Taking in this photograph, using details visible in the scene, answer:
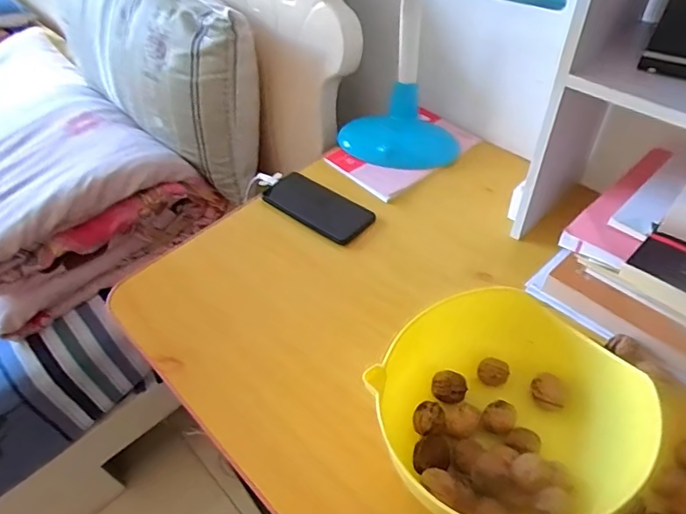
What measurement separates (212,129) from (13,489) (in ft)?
2.50

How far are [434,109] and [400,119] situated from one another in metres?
0.06

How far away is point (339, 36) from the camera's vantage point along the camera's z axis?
78.6 centimetres

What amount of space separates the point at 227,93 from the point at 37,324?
532mm

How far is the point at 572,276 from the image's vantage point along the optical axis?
1.880 feet

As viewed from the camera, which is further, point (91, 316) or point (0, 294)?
point (91, 316)

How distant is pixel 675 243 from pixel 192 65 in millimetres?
723

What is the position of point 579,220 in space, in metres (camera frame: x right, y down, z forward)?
(0.245, -0.036, 0.533)

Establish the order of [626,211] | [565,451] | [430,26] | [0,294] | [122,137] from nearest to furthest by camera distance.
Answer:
[565,451] → [626,211] → [430,26] → [0,294] → [122,137]

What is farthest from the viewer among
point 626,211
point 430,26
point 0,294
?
point 0,294

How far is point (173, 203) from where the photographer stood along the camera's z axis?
94.8 cm

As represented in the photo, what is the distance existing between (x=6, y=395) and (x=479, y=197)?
83.8 centimetres

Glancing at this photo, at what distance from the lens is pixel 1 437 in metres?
0.84

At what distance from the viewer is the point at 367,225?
68.6 centimetres

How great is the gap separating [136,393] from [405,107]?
75.9cm

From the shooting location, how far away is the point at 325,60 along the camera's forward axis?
83.3 cm

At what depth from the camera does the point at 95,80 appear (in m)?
1.14

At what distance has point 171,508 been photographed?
1.22m

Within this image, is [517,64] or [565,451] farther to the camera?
[517,64]

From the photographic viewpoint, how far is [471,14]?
713 mm

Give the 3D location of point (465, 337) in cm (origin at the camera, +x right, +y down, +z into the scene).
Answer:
(12.3, 8.2, 50.5)

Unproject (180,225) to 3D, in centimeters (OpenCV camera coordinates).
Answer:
(-33.0, -6.1, 102.0)

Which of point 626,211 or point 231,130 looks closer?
point 626,211
